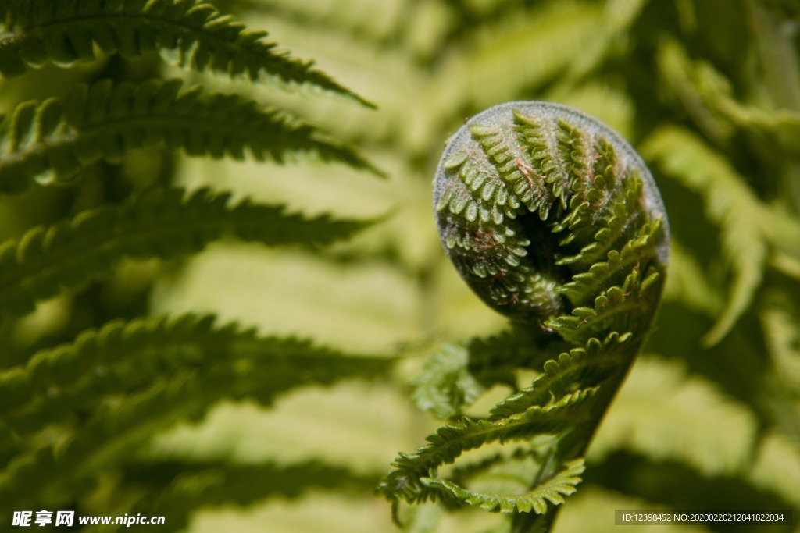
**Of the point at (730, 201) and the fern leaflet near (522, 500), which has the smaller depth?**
the fern leaflet near (522, 500)

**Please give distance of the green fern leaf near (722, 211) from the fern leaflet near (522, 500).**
roughly 4.1 inches

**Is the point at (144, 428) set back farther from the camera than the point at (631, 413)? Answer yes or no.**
no

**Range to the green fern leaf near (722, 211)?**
roughly 9.2 inches

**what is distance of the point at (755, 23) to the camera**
roughly 8.7 inches

